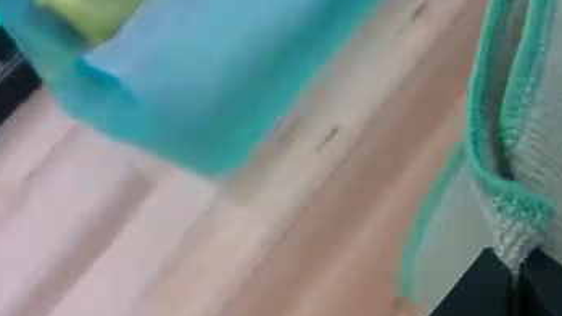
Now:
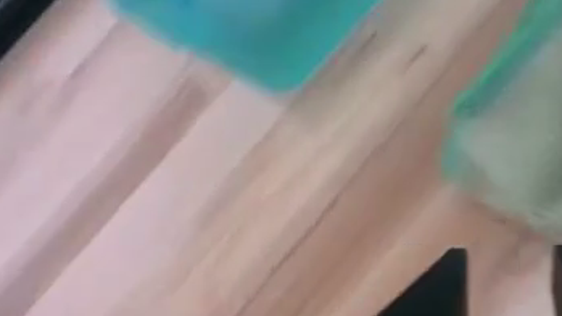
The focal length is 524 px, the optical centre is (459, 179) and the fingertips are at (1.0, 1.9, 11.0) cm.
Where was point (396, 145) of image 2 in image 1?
[313, 211]
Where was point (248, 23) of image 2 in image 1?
[183, 117]
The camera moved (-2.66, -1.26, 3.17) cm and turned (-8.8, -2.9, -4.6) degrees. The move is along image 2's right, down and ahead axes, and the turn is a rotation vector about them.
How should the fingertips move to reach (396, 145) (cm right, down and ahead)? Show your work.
Match in image 1: (313, 211)
Lens distortion: small
With the camera's turn undone = (313, 211) rotated by (8.8, 2.9, 4.6) degrees = (342, 120)
Shift in x = 342 - 396 = -54 px
Pixels from centre = 342 - 459 = -117 px
Depth = (focal length · move right - pixels from centre · move ahead) / shift = (524 · (-2.66) - (-117) · 3.17) / (-54) = (-1393.84 - (-370.89)) / (-54) = -1022.95 / (-54) = 18.9 cm
Right of the camera = (x - centre x) · depth / focal length = (396 - 459) · 18.9 / 524 = -2.3 cm
Down from the camera = (y - centre y) · depth / focal length = (145 - 179) · 18.9 / 524 = -1.2 cm
From the fingertips = (right, down, depth) - fingertips = (-2.3, -1.2, 18.9) - (1.0, 1.9, 11.0) = (-3.3, -3.1, 7.9) cm
Between the fingers? no
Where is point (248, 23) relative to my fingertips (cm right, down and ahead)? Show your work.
Match in image 1: (183, 117)
Lens distortion: small
With the camera's turn undone = (183, 117) rotated by (8.8, 2.9, 4.6) degrees = (217, 15)
Shift in x = 217 - 248 = -31 px
Pixels from centre = 217 - 459 = -242 px
Depth = (focal length · move right - pixels from centre · move ahead) / shift = (524 · (-2.66) - (-242) · 3.17) / (-31) = (-1393.84 - (-767.14)) / (-31) = -626.7 / (-31) = 20.2 cm
Right of the camera = (x - centre x) · depth / focal length = (248 - 459) · 20.2 / 524 = -8.1 cm
Down from the camera = (y - centre y) · depth / focal length = (23 - 179) · 20.2 / 524 = -6.0 cm
From the fingertips = (right, down, depth) - fingertips = (-8.1, -6.0, 20.2) - (1.0, 1.9, 11.0) = (-9.1, -7.9, 9.2) cm
Between the fingers? no
